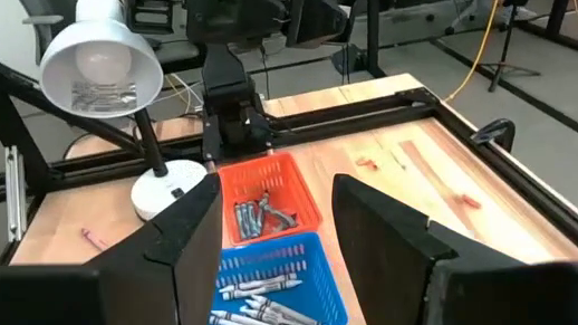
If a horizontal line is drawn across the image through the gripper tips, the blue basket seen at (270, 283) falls below it.
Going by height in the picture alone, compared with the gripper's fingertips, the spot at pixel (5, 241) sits lower.
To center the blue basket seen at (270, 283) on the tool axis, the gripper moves 0.01 m to the right and 0.26 m down.
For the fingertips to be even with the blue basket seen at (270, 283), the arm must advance 0.24 m.
